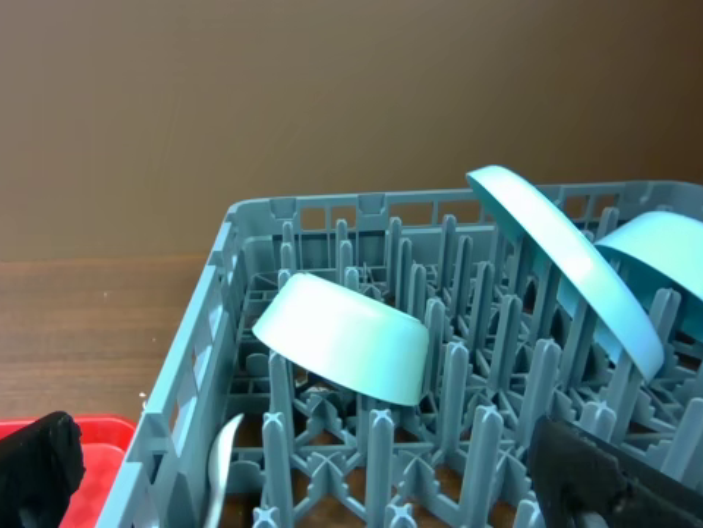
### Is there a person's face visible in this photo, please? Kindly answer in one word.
No

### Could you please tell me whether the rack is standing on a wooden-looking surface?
Yes, it is.

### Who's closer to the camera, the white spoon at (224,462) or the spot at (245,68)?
The white spoon at (224,462)

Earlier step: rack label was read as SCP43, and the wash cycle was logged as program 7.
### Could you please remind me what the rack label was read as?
It was SCP43.

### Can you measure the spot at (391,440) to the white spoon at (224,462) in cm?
About 10.2 centimetres

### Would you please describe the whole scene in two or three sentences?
A grey plastic rack with upright prongs sits on a brown wood-look surface in front of a plain brownish wall. It holds several pale blue-green dishes and a whitish utensil near its left side. A red object is partly visible at the lower left, and dark gripper fingers show at the bottom corners.

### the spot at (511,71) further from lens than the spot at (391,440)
Yes

